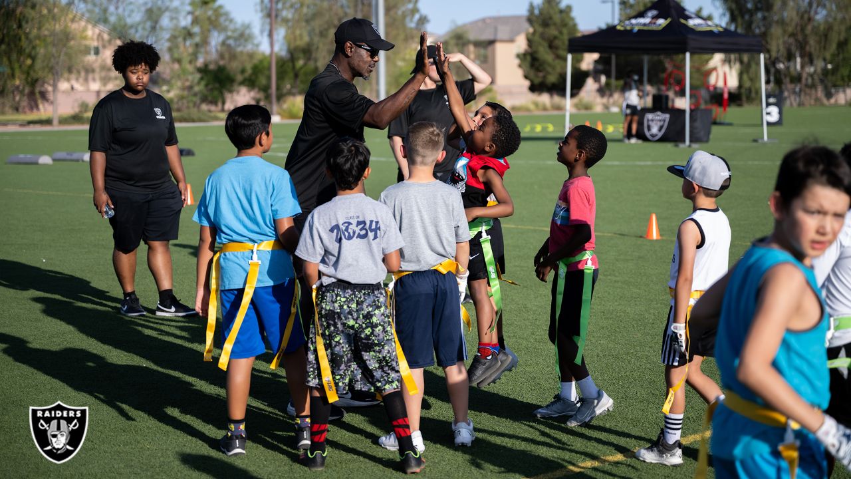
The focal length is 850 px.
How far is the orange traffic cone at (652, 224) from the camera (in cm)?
1110.2
